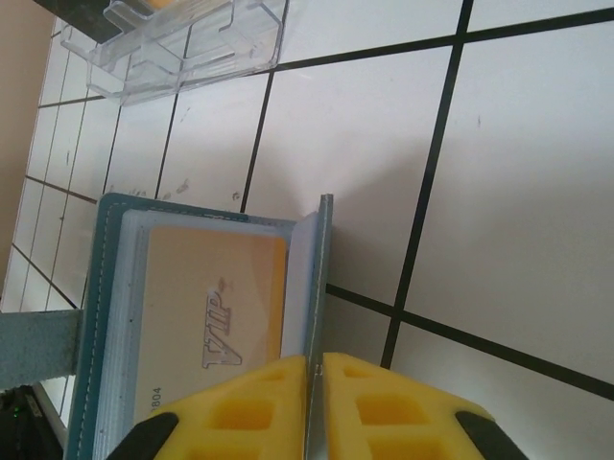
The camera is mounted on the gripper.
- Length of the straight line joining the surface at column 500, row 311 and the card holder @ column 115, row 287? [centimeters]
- 11.2 cm
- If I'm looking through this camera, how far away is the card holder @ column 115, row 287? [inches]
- It's roughly 4.1 in from the lens.
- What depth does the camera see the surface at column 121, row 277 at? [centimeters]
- Maybe 10.3 cm.
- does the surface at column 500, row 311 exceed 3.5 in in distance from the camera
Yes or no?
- Yes
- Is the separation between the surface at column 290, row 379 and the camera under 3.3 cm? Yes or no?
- No
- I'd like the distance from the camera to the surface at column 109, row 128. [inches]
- Its depth is about 13.5 in.
